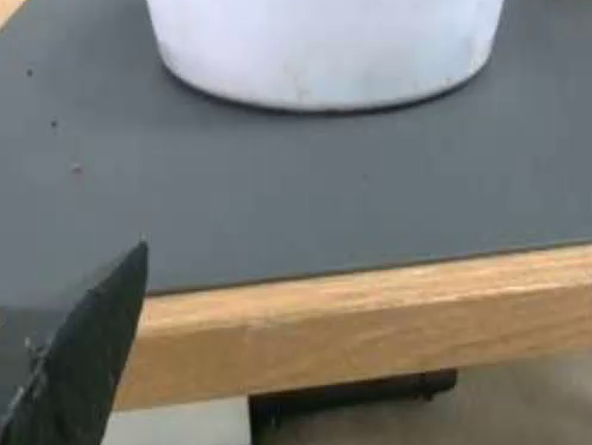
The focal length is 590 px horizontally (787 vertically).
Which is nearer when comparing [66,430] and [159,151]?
[66,430]

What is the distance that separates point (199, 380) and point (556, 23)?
0.303m

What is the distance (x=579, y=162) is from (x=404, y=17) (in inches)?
3.33

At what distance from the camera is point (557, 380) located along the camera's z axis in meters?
1.254

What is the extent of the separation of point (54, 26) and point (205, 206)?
22.9 centimetres

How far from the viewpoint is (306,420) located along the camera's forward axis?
1.201 m

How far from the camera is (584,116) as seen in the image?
26.6 cm

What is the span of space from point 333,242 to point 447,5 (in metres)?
0.110

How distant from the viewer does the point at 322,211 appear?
0.697ft

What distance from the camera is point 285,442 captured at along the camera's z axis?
1158 mm

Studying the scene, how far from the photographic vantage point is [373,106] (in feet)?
0.882

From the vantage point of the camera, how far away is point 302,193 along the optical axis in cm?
22.1

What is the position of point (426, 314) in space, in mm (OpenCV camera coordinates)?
(41, 21, 179)

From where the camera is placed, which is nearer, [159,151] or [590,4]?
[159,151]

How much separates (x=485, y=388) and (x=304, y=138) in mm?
1110

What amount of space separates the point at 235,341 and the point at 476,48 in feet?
0.584

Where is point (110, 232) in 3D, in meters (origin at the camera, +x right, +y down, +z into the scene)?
(-0.063, 0.003, 0.206)

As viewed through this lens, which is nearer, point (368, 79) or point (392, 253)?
point (392, 253)

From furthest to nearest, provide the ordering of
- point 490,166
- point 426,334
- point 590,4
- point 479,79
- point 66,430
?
point 590,4
point 479,79
point 490,166
point 426,334
point 66,430

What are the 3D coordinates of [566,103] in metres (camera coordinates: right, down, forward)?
(0.129, -0.042, 0.276)

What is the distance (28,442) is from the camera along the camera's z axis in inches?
3.26

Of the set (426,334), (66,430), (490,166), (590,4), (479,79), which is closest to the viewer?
(66,430)

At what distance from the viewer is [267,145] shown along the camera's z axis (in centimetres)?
25.1
